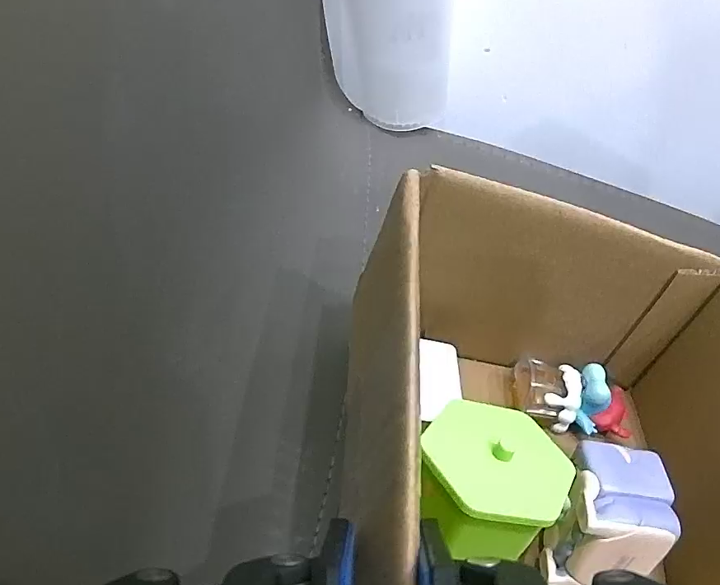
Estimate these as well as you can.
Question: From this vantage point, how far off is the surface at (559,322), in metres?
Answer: 0.263 m

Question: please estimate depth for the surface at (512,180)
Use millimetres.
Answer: 389 mm

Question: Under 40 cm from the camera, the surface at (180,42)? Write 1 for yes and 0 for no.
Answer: 1

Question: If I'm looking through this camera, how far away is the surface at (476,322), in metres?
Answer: 0.267 m

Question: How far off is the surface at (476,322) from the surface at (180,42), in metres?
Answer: 0.169 m

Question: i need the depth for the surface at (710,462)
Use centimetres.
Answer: 22.5 cm

